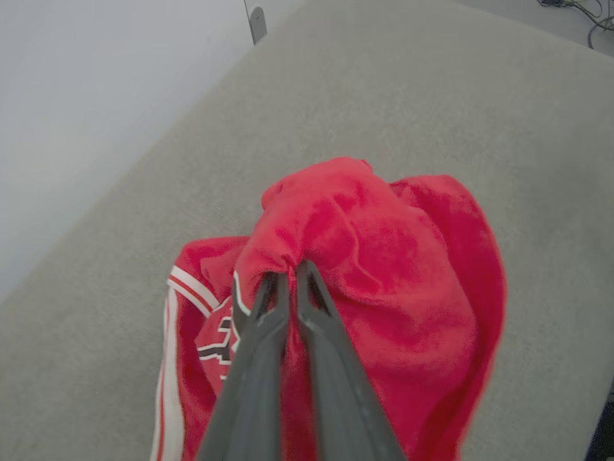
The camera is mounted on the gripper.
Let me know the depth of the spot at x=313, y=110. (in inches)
14.3 in
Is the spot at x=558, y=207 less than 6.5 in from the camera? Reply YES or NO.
NO
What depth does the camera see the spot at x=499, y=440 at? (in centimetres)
22.9 cm
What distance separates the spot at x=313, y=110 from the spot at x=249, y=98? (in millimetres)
87 mm
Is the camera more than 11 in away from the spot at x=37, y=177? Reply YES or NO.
YES
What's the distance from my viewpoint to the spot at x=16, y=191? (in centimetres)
37.5 cm
